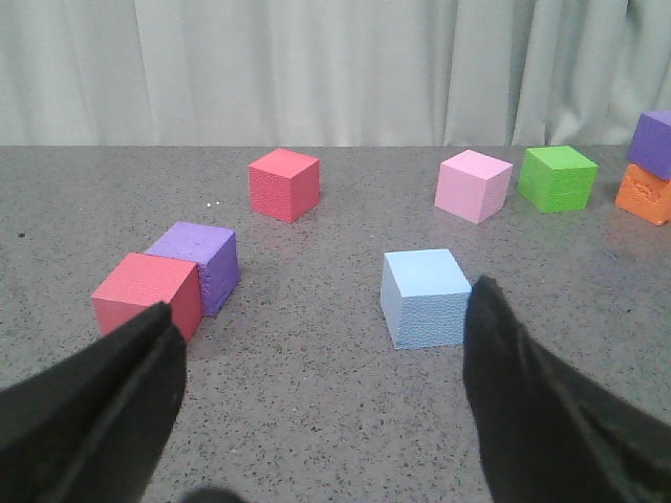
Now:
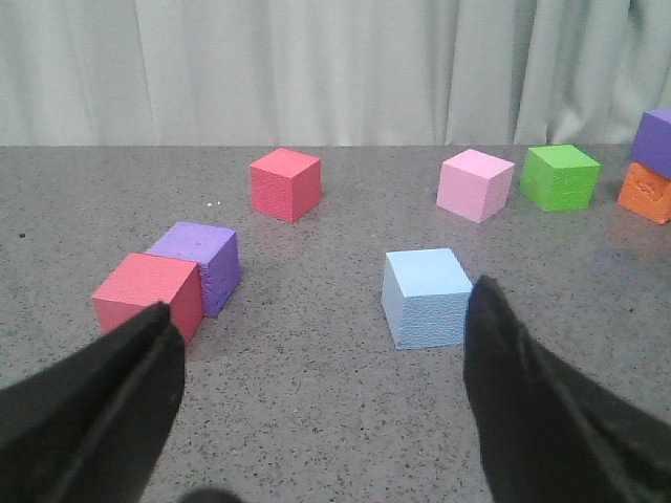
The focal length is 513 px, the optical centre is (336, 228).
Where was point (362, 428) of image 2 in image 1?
[360, 427]
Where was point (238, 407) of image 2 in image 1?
[237, 406]
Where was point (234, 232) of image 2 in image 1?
[233, 232]
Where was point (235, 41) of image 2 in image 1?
[234, 42]
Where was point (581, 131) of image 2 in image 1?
[579, 132]
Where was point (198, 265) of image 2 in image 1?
[197, 265]
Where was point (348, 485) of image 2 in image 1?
[347, 484]
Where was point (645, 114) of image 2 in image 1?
[642, 116]
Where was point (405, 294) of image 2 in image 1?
[403, 295]
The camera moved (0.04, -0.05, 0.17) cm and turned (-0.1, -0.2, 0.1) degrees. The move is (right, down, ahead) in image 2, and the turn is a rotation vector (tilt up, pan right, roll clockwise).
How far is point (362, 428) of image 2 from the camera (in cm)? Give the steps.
Same point in image 1: (360, 427)
Lens distortion: small
With the camera's turn undone = (360, 427) rotated by (0.1, 0.2, -0.1) degrees = (362, 426)
Disparity in y = 426 - 428 = -2 px, too small to triangulate
Depth by eye ≈ 36.9 cm
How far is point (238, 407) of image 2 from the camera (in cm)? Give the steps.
Same point in image 1: (237, 406)
Lens distortion: small
With the camera's turn undone = (237, 406) rotated by (0.1, 0.2, -0.1) degrees = (239, 405)
Disparity in y = 405 - 407 = -2 px, too small to triangulate
Depth by eye ≈ 38.3 cm
